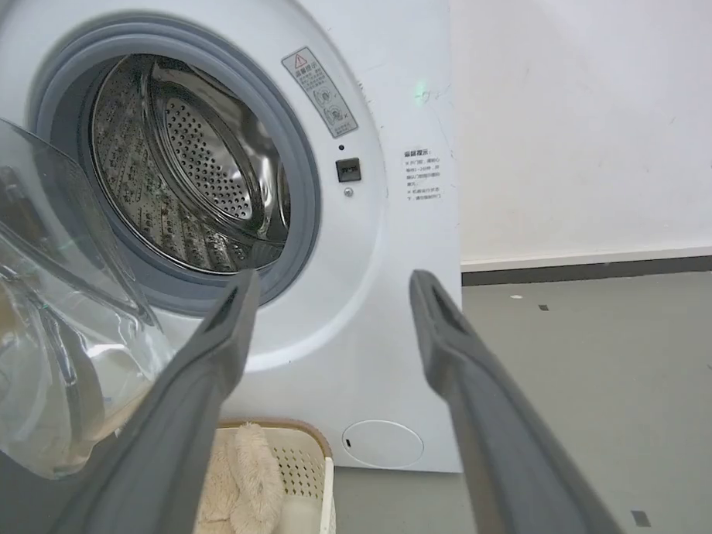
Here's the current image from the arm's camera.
viewer distance to the point at (673, 113): 0.723 metres.
point-to-point distance the point at (673, 113)–the point at (486, 127): 0.337 metres.
the point at (486, 127) camera depth: 0.774 metres.
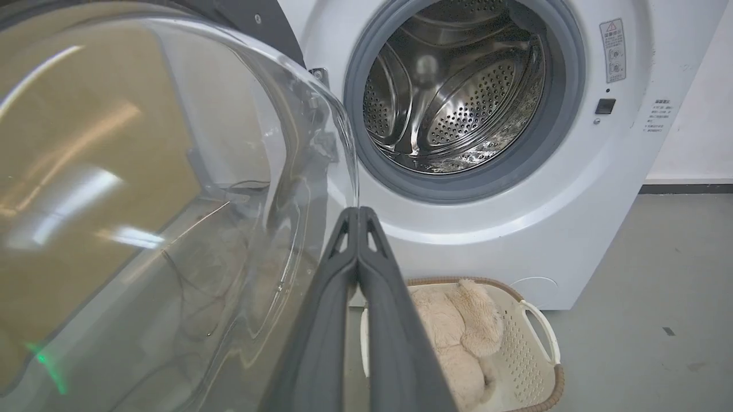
viewer distance to the point at (605, 138): 0.409 metres.
point-to-point distance the point at (655, 257)–the point at (457, 140): 0.650 metres.
the point at (642, 133) camera depth: 0.383 metres.
